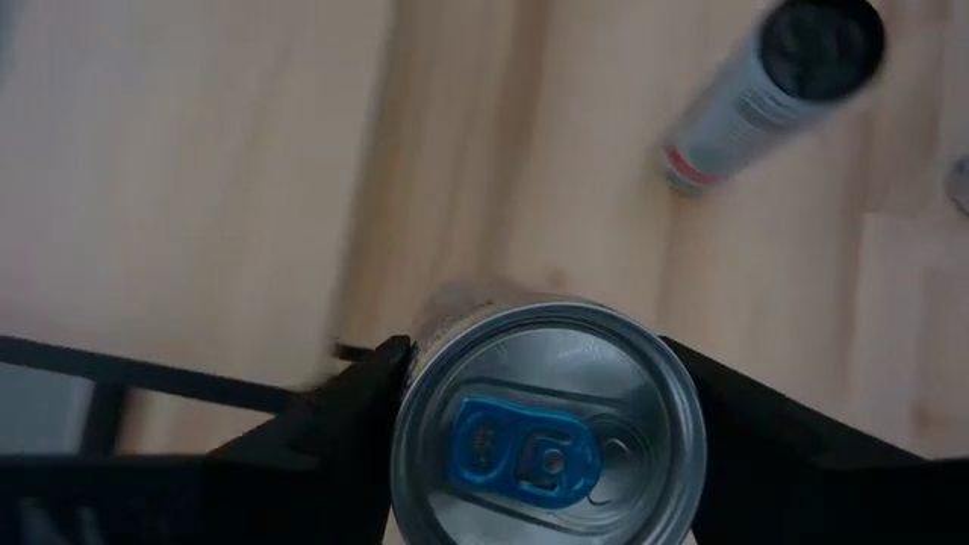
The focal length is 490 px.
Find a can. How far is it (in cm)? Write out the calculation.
Pixel: (806, 61)
Edges: (739, 54), (799, 130)
Size in the image = sqrt((799 - 739)^2 + (130 - 54)^2) = 97 px
Actual size: about 4.6 cm
Distance from the camera = focal length * actual size / size in the image = 490 * 4.6 / 97 = 23.2 cm
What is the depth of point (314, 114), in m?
0.234
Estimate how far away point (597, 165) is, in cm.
37.4
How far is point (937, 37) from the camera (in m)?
0.369
